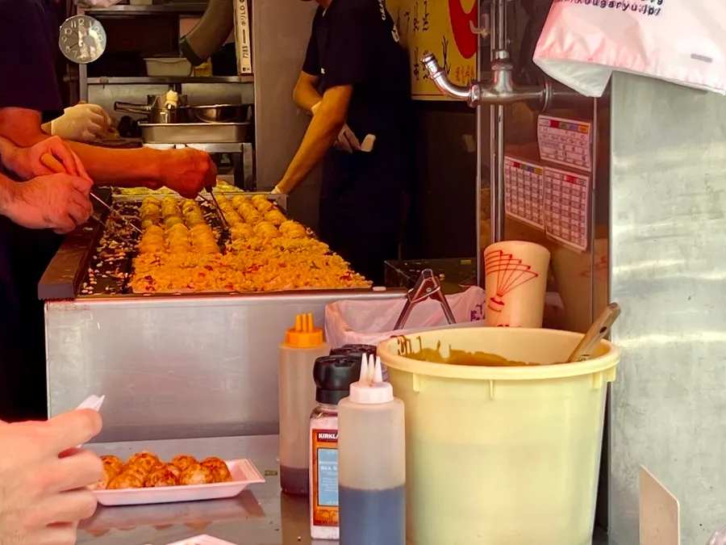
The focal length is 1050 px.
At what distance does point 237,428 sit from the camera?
6.29 feet

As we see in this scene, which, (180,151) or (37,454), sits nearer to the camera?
(37,454)

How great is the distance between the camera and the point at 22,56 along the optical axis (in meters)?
2.96

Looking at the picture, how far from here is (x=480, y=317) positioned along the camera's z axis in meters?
1.79

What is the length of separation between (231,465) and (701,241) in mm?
709

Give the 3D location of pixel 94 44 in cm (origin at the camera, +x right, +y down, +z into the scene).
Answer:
(-167, -141, 648)

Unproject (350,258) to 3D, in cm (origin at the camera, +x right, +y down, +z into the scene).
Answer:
(-5, -6, 440)

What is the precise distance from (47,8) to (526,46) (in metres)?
2.02

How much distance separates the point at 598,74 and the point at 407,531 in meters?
0.59

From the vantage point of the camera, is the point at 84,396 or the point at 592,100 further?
the point at 84,396

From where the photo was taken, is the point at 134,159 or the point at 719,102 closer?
the point at 719,102

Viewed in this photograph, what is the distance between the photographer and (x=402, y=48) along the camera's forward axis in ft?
15.7

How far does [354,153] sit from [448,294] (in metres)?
2.47

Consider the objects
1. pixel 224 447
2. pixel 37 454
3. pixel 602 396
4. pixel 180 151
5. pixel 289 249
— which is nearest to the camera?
pixel 37 454

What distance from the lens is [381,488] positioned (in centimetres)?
114

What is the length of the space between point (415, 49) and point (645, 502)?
385cm

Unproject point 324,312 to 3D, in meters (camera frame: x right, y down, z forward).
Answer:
(-0.07, 0.07, 1.93)

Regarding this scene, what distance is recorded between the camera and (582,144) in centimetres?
136

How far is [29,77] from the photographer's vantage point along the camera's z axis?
297 centimetres

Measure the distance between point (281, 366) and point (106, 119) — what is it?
3.73 meters

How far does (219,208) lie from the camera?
3.64 meters

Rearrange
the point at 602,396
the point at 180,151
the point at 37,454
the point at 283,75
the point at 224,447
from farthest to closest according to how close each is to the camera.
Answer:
the point at 283,75
the point at 180,151
the point at 224,447
the point at 602,396
the point at 37,454

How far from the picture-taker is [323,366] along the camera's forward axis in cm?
124
